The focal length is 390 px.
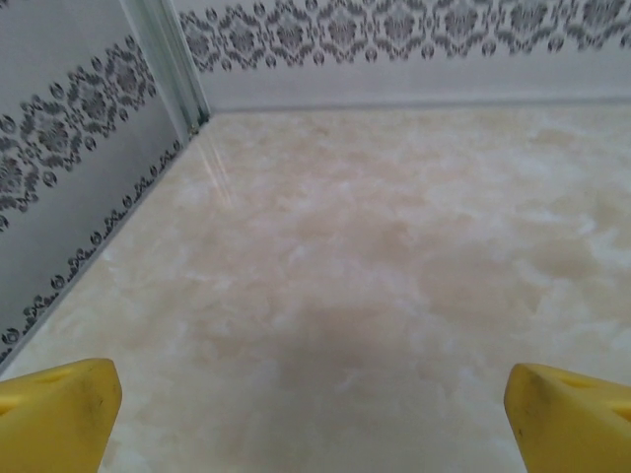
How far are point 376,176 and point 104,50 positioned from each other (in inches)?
12.43

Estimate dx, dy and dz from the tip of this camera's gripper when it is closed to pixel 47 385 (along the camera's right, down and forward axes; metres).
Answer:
(-0.053, -0.005, -0.017)

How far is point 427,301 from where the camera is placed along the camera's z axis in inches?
9.58

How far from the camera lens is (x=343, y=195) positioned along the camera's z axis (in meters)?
0.331

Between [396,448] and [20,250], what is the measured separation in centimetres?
34.1

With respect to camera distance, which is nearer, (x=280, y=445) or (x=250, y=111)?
(x=280, y=445)

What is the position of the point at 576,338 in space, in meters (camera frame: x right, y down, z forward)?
(0.147, 0.054, 0.211)

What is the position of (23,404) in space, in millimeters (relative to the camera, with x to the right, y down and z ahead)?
(-52, 30, 70)

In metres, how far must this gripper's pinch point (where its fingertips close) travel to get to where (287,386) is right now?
0.135

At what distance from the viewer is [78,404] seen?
3.16 inches

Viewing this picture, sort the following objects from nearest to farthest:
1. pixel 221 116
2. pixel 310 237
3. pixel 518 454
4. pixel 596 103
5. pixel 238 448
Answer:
pixel 518 454
pixel 238 448
pixel 310 237
pixel 596 103
pixel 221 116

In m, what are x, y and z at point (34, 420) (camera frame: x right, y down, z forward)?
(-0.049, 0.032, 0.068)

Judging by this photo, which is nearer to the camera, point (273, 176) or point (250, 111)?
point (273, 176)

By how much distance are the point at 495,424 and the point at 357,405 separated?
0.222 ft

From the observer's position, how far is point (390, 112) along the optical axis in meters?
0.414

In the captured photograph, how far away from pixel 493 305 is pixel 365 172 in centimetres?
16.4

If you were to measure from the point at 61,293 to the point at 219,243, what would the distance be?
18.1 cm

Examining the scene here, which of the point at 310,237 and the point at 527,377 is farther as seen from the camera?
the point at 310,237

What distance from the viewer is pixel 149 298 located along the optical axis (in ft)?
0.933

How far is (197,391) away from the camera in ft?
0.741

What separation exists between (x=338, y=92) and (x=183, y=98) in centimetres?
20.4

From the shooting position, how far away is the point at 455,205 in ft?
0.981

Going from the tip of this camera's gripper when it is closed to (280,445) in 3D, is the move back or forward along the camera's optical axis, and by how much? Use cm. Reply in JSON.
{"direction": "forward", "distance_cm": 10.4}

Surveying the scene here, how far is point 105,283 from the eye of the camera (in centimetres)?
30.3

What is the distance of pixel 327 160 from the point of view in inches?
14.63

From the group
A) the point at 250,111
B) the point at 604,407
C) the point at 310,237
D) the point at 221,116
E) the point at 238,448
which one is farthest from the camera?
the point at 250,111

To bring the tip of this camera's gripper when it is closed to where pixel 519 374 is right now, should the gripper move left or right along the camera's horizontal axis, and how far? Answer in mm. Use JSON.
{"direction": "right", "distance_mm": 48}
